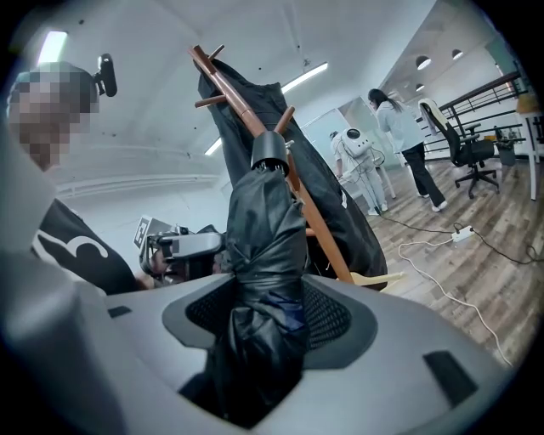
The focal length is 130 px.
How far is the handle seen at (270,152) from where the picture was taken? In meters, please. 0.122 m
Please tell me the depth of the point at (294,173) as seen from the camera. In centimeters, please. 20.6 cm
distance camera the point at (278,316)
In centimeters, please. 9.1 cm
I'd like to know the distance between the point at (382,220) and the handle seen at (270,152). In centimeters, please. 224.4 cm
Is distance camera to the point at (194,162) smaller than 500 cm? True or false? true
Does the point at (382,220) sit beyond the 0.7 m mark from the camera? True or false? true
